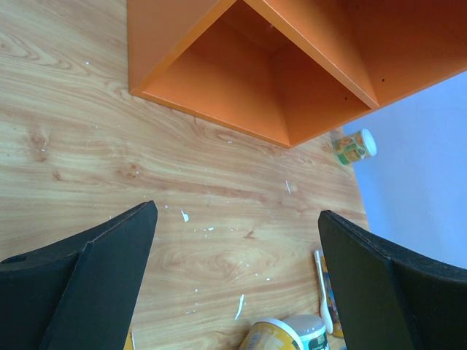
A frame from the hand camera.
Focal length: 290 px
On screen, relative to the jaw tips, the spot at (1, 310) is lower.
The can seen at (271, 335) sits 24 centimetres from the gripper's fingertips.
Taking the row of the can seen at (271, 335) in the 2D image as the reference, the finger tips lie above it.
